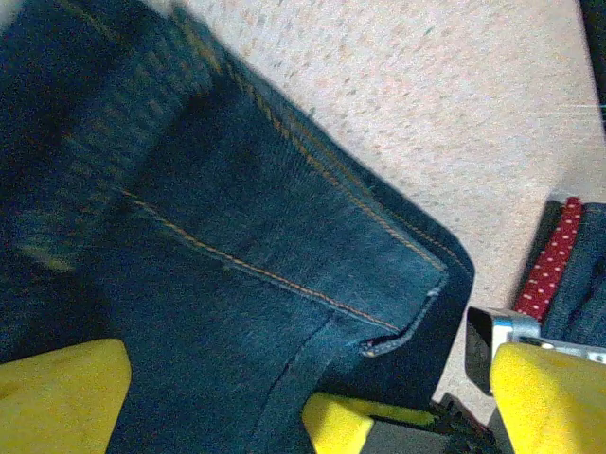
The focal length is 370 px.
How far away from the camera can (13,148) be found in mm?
104

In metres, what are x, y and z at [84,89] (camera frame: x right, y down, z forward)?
(-0.066, -0.042, 0.111)

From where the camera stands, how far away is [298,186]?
16.5 centimetres

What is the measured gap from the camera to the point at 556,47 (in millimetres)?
340

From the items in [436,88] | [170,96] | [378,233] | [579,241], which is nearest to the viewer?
[170,96]

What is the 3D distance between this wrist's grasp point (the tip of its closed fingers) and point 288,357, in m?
0.096

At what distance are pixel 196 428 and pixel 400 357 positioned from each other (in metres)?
0.120

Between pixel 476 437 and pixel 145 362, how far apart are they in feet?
0.500

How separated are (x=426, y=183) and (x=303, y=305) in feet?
0.418

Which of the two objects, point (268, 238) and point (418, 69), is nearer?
point (268, 238)

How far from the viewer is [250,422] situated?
0.175 meters

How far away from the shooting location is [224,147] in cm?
14.0

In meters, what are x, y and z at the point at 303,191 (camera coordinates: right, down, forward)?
(0.000, -0.016, 0.168)

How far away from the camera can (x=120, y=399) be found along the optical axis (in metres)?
0.092

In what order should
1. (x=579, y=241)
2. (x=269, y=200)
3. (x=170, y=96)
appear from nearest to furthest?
(x=170, y=96), (x=269, y=200), (x=579, y=241)

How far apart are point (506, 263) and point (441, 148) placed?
7.39 inches

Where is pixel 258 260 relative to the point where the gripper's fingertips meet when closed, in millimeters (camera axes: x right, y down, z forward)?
(-21, -19, 68)

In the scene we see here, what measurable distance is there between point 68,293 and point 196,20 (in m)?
0.105

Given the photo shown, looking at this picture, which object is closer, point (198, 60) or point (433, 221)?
point (198, 60)

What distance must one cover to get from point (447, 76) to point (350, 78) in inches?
3.60

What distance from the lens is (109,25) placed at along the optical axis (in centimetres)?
11.3

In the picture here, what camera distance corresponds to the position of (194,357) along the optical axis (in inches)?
5.93

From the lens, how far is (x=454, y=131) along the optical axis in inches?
10.18

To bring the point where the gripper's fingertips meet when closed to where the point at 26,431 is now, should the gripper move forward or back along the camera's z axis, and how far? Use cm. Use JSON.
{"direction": "back", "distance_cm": 3.0}

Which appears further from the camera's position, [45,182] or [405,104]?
[405,104]

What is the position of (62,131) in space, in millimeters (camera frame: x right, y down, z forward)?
(-72, -28, 109)

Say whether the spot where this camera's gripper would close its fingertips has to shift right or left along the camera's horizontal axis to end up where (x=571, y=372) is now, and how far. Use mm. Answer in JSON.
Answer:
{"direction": "right", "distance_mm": 52}
